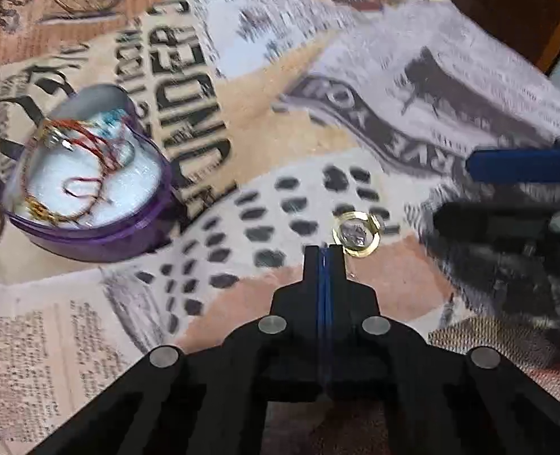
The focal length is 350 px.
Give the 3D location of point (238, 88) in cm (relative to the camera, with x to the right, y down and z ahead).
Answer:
(-3.0, -9.3, 22.3)

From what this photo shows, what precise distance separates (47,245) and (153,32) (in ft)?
0.612

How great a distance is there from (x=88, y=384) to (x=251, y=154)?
14.2 centimetres

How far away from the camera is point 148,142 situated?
0.568 ft

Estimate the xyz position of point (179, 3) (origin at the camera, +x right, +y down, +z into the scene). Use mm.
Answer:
(-100, -200, 264)

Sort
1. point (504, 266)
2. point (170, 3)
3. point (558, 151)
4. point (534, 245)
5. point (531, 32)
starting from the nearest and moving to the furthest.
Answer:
point (534, 245), point (558, 151), point (504, 266), point (170, 3), point (531, 32)

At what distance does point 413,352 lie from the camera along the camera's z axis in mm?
73

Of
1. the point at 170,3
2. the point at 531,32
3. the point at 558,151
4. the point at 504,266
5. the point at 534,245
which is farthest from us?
the point at 531,32

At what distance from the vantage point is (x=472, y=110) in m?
0.210

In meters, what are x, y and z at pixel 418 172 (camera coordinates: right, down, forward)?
(0.069, -0.027, 0.164)

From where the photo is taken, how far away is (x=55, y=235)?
0.146 metres

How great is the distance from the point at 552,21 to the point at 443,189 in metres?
1.914

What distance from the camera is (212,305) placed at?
13.1cm

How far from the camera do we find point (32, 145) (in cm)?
16.3

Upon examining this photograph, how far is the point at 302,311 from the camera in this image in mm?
95

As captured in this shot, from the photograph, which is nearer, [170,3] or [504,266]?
[504,266]

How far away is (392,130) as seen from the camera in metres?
0.182

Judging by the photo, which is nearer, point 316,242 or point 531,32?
point 316,242

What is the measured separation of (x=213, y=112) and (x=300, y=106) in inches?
2.68

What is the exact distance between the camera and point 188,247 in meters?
0.161

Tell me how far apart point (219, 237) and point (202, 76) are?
0.140 metres

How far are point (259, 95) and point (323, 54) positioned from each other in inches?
1.99

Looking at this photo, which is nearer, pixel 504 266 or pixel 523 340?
pixel 523 340
